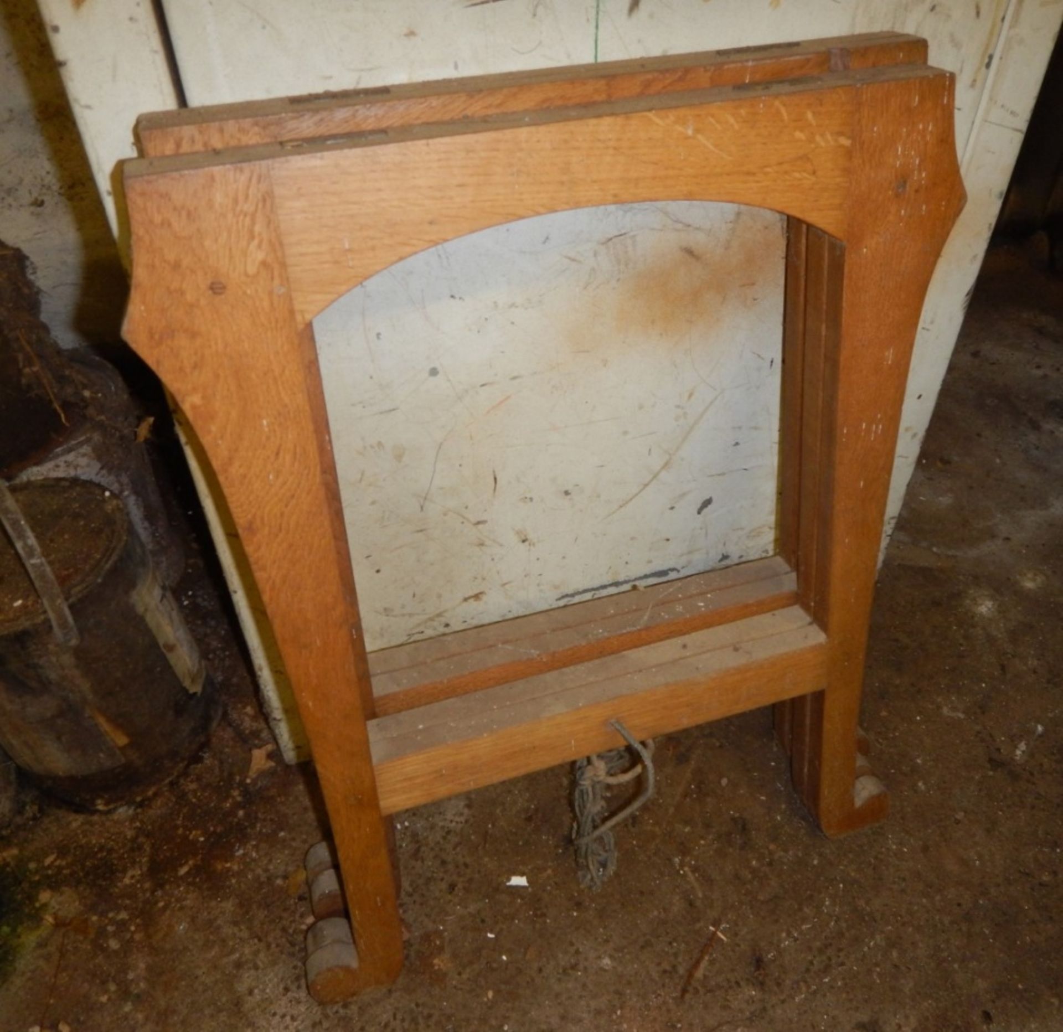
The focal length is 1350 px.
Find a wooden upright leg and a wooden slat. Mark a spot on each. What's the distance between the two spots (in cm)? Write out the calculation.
Wooden upright leg: pixel (271, 483), depth ≈ 109.8 cm
Wooden slat: pixel (508, 91), depth ≈ 108.0 cm
Gap across the image ≈ 36.7 cm
Depth gap = 109.8 - 108.0 = 1.8 cm
Straight-line distance = √(gap across the image² + depth gap²) = √(36.7² + 1.8²) = 36.7 cm
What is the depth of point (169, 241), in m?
0.992
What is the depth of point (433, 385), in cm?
131.1
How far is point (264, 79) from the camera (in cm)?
111.3
